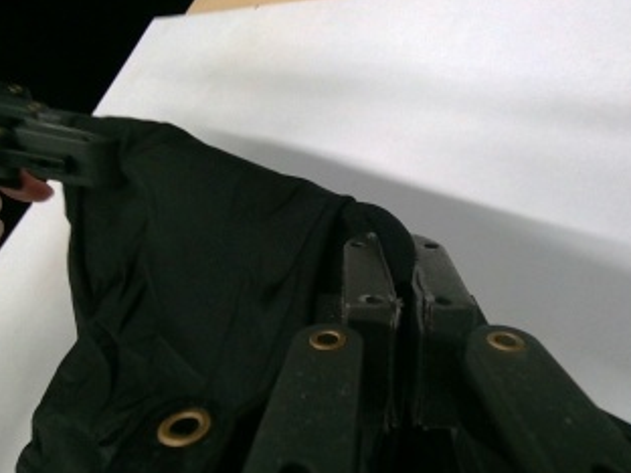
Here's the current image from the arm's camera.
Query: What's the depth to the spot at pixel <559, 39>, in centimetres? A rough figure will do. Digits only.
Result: 18
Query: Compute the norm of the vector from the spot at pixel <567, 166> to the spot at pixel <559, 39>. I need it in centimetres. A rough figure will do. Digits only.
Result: 7
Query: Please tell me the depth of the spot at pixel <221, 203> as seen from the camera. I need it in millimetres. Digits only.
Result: 177
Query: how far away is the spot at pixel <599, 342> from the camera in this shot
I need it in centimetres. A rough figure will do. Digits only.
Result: 12
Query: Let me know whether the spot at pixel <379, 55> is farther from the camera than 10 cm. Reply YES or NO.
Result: YES
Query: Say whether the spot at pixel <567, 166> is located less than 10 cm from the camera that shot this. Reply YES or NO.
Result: NO
